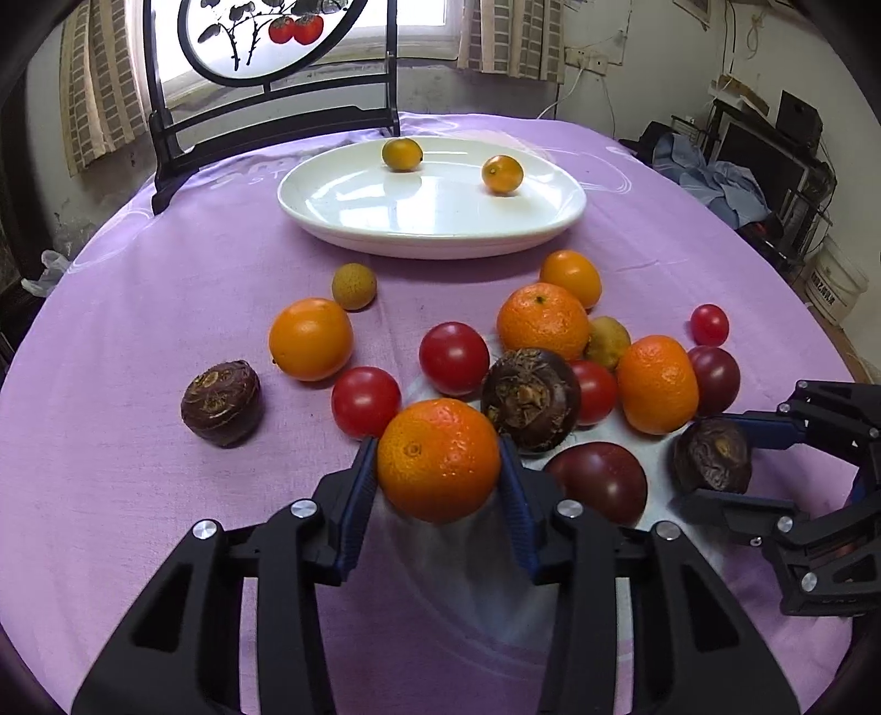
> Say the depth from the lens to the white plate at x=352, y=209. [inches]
It's 9.9 inches away.
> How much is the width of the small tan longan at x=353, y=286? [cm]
Best guess: 2.5 centimeters.
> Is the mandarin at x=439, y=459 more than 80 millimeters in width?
no
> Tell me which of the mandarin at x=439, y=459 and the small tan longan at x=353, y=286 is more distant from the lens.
The small tan longan is the more distant one.
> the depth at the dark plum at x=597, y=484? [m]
I'd say 0.093 meters.
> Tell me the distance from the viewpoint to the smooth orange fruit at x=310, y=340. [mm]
I'd say 135 millimeters.
